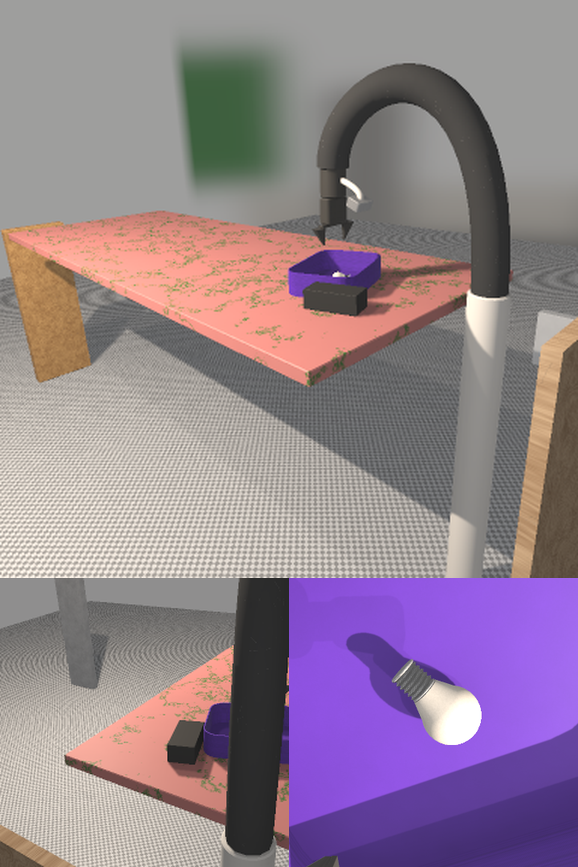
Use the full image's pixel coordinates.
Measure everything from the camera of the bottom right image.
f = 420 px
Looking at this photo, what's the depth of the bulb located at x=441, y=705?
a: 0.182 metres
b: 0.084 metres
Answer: a
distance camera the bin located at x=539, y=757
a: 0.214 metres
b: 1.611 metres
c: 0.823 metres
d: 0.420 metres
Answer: a
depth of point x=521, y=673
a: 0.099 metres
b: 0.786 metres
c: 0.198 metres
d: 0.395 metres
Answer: c
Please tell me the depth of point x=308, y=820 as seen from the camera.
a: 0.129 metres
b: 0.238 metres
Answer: b
